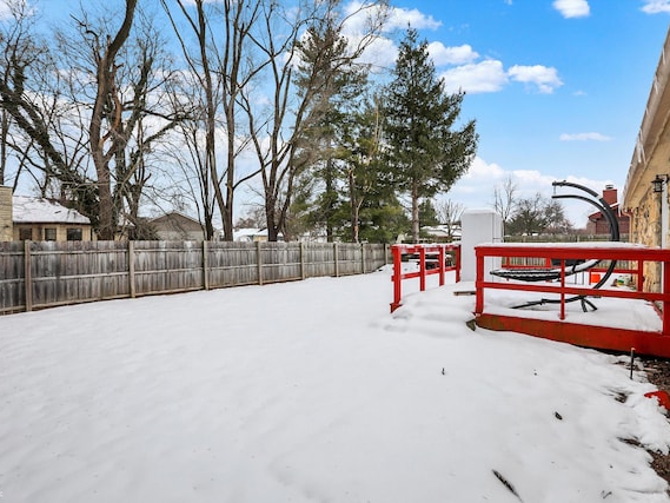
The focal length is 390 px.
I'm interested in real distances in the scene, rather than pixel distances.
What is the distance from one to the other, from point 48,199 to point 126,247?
5.98 metres

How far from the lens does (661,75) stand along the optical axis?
8.34ft

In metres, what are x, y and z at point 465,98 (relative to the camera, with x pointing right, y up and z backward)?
(6.78, 7.92, -19.80)

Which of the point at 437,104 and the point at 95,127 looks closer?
the point at 95,127

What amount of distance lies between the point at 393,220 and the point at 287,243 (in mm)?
8939

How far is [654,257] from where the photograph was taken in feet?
12.2

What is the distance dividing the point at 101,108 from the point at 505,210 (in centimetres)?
3289

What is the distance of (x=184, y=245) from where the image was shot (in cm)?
1059

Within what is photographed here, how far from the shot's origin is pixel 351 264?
1669cm

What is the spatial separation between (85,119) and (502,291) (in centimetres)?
1329

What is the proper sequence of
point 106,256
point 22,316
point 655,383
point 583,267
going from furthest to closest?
1. point 106,256
2. point 22,316
3. point 583,267
4. point 655,383

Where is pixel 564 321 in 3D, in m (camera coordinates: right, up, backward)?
(2.61, -0.79, -4.33)

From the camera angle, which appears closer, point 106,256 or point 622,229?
point 106,256

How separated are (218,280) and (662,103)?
34.9 ft

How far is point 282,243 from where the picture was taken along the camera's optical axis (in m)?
13.6

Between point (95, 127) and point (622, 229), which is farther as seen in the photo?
point (622, 229)

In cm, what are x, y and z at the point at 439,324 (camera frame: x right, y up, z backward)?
(132, -92, -481)

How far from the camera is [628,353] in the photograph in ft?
13.0

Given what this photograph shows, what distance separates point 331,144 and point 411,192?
4.87 meters

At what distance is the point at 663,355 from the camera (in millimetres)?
3721

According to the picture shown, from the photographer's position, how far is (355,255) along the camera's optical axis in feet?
55.6

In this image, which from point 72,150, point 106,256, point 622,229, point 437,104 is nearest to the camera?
point 106,256

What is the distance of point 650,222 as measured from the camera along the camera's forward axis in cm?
646
